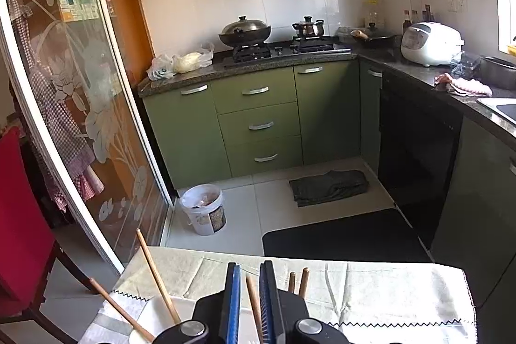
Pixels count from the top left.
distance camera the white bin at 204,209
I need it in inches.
59.5 inches.
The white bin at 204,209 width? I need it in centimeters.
23.6 centimeters.
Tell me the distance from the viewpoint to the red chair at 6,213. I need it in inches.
30.8 inches.
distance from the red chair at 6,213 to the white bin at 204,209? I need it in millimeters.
982 millimeters.
